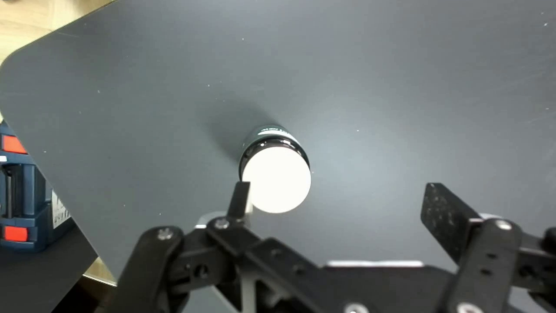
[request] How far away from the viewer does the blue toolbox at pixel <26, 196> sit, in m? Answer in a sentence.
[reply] The camera sees the blue toolbox at pixel <26, 196> at a depth of 0.81 metres.
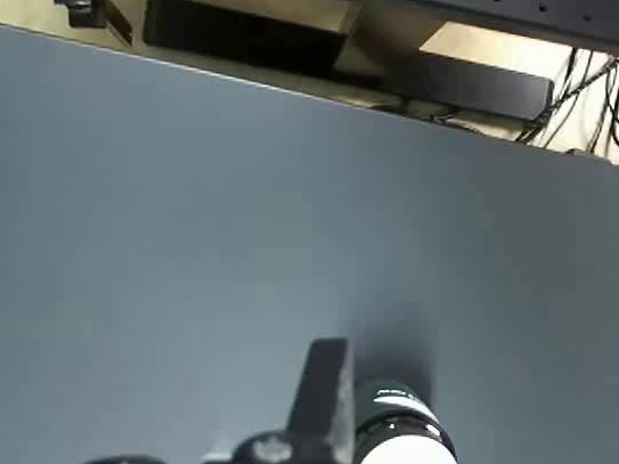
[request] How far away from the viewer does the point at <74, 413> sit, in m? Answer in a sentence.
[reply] The camera sees the point at <74, 413> at a depth of 0.51 metres.
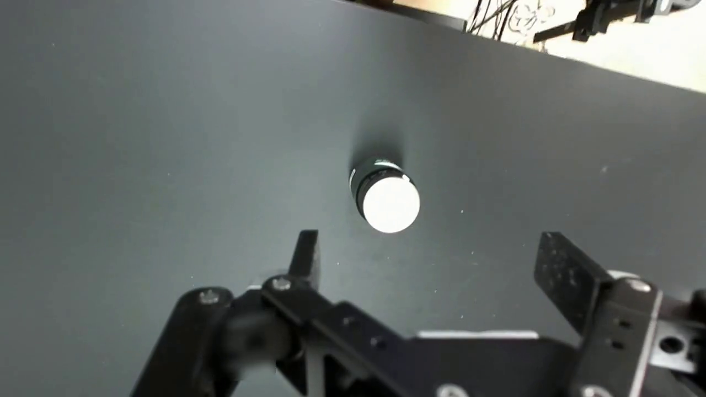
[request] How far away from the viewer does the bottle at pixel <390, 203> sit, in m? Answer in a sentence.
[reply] The camera sees the bottle at pixel <390, 203> at a depth of 0.39 metres.
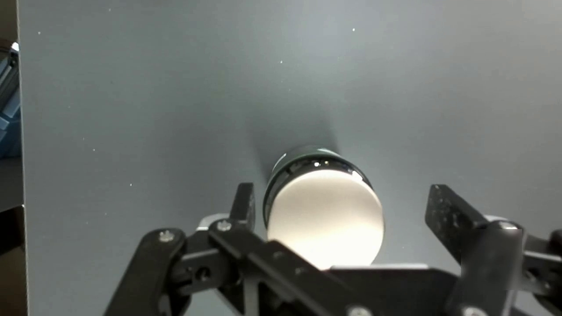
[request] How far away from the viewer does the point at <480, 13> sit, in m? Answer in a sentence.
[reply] The camera sees the point at <480, 13> at a depth of 0.25 metres.
